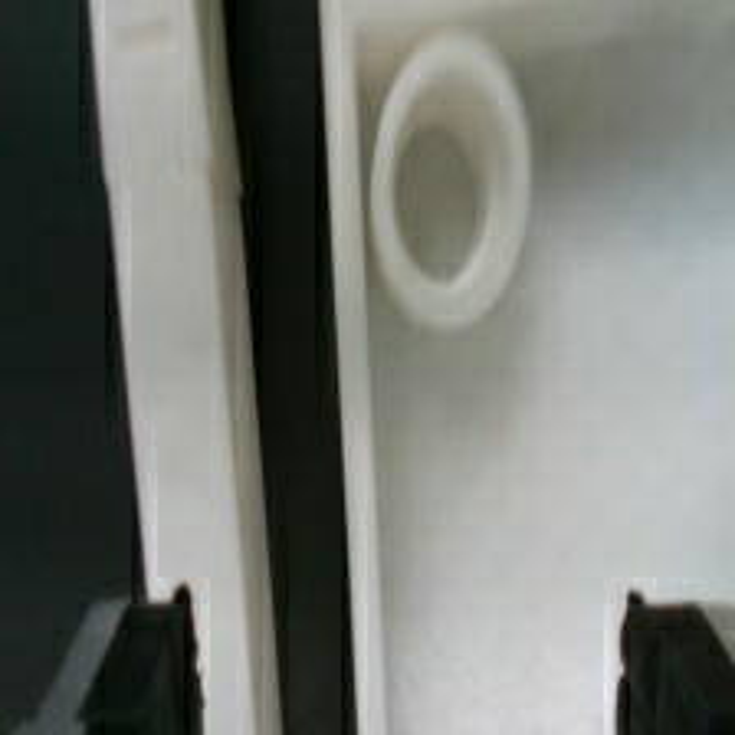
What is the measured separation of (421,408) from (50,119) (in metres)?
0.099

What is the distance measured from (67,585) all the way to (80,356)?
0.033 metres

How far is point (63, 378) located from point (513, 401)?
0.112 metres

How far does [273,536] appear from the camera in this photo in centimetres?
13.1

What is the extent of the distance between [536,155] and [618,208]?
0.072 feet

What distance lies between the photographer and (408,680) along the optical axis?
13.2cm

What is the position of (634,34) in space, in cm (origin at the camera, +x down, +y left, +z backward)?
(-4.5, -6.5, -12.8)

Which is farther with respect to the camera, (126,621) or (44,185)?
(44,185)

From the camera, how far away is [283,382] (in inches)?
5.11

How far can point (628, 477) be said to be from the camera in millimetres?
132

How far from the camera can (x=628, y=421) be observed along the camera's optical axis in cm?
13.1

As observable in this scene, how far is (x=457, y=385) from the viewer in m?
0.129

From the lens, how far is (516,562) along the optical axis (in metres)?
0.132

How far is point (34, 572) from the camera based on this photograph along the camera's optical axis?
0.130 meters

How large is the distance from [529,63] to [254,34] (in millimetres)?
67

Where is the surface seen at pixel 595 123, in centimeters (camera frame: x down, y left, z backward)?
(-3.3, -5.5, -12.8)

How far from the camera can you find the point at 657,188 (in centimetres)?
12.9

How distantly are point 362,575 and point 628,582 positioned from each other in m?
0.068

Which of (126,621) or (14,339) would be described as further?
(14,339)

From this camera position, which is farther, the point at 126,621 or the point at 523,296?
the point at 523,296

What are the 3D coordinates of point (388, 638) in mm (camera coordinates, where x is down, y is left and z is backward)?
(39, -4, -131)
